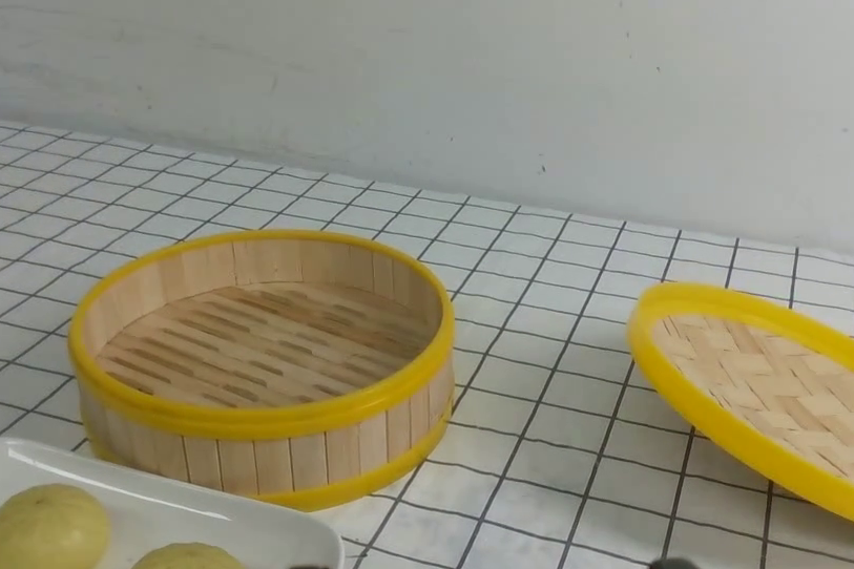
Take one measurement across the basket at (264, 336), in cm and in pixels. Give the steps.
Physical size ~ 20.6 cm
Opposite edges: (73, 364), (452, 374)
Size in pixels = sqrt((452 - 73)**2 + (374 - 364)**2) = 379 px
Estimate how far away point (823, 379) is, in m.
0.60
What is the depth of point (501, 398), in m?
0.61
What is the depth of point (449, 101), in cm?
84.0
